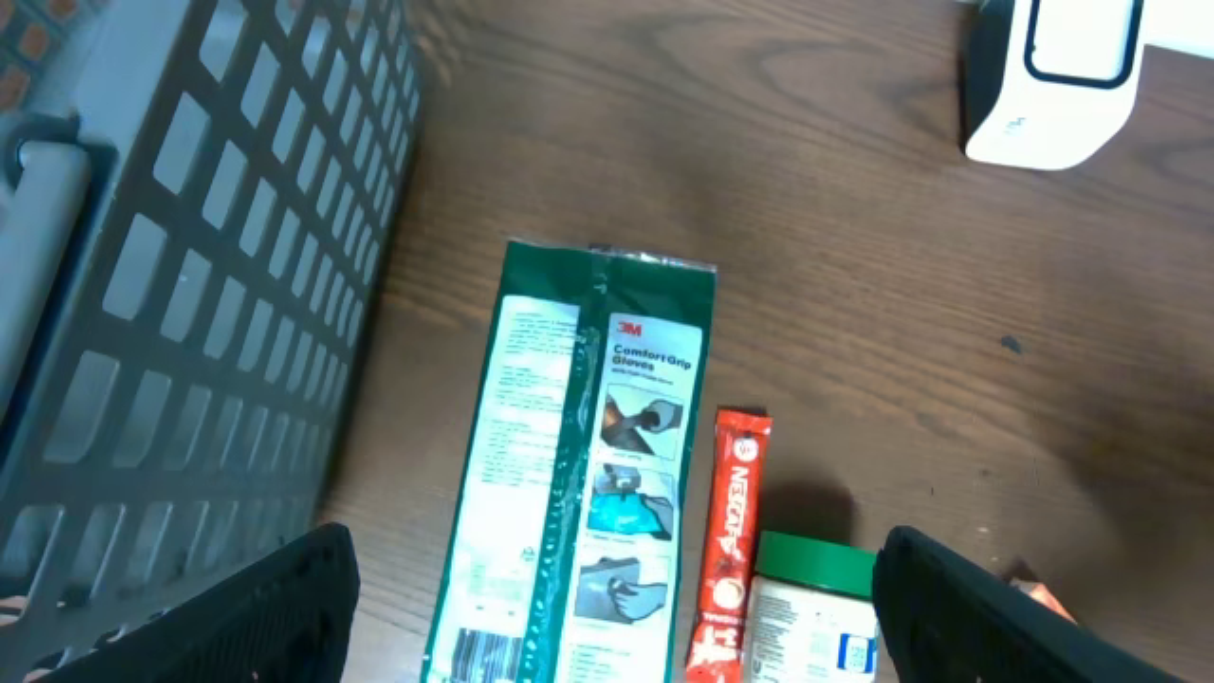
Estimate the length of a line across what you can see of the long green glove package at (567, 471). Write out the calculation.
Real size ≈ 12.9 cm
Edges: (468, 460), (684, 485)
Size in pixels = √((684 − 468)² + (485 − 460)²) = 217 px
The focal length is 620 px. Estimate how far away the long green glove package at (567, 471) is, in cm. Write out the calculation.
Depth = focal length × real size / size in pixels = 620 × 12.9 / 217 = 36.9 cm
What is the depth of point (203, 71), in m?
0.162
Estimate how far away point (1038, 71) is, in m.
0.393
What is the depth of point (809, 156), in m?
0.440
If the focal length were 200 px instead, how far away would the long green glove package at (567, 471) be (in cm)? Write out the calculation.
Depth = focal length × real size / size in pixels = 200 × 12.9 / 217 = 11.9 cm
